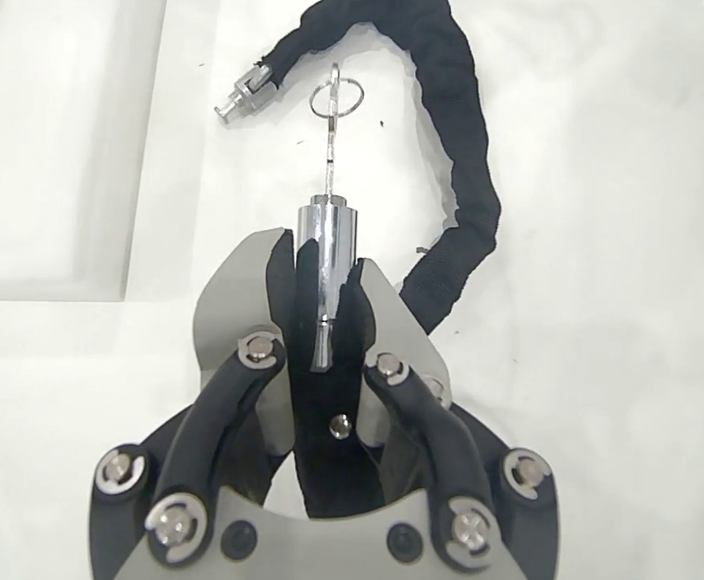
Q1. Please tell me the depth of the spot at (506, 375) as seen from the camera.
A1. ~195 mm.

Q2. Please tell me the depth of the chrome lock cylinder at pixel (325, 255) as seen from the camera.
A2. ~112 mm.

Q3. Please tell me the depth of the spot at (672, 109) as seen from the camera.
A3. ~231 mm.

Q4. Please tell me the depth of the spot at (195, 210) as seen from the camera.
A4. ~198 mm.

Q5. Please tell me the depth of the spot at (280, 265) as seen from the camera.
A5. ~107 mm.

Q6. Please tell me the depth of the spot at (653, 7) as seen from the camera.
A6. ~244 mm.

